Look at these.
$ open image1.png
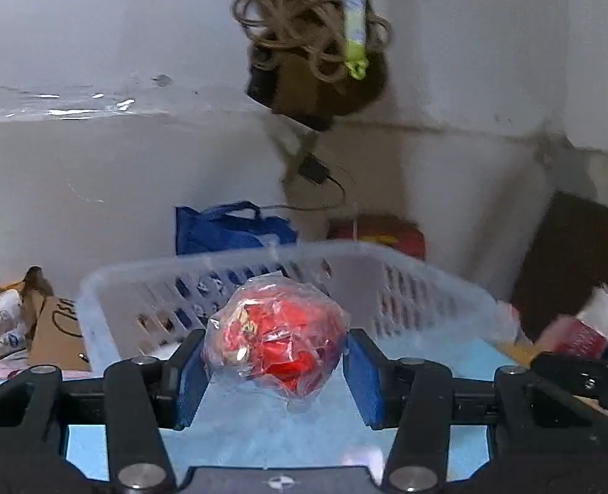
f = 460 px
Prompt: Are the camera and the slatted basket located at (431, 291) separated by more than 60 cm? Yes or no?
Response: no

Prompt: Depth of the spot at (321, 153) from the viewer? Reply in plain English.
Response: The depth is 104.8 cm.

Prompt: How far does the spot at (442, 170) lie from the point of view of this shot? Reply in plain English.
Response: 117.2 cm, roughly.

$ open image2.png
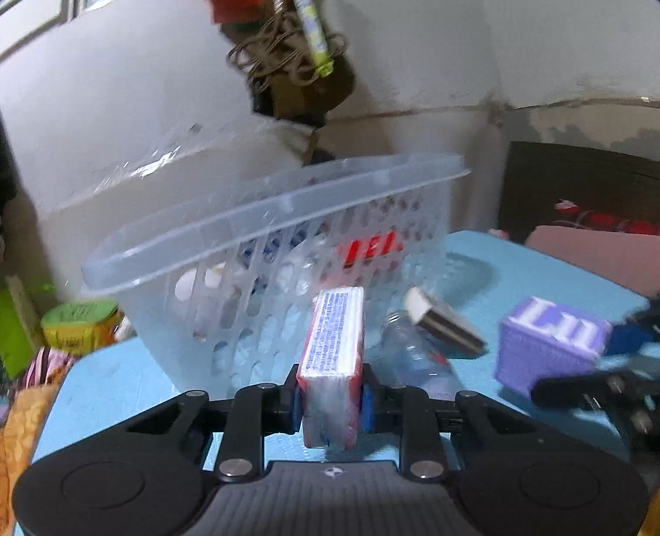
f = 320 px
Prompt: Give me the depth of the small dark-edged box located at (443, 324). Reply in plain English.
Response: Close to 19.0 cm.

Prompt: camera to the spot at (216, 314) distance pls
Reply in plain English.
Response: Around 16.0 cm.

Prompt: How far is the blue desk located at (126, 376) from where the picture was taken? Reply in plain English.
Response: Around 25.2 cm.

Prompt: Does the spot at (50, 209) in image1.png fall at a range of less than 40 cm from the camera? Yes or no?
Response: no

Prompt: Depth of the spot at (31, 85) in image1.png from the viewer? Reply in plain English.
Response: It's about 82.3 cm away.

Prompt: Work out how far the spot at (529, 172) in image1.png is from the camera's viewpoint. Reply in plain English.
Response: Approximately 125.8 cm.

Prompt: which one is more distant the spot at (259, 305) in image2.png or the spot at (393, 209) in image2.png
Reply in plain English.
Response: I think the spot at (393, 209) in image2.png.

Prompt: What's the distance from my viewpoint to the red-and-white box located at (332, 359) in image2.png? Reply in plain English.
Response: About 12.2 cm from the camera.

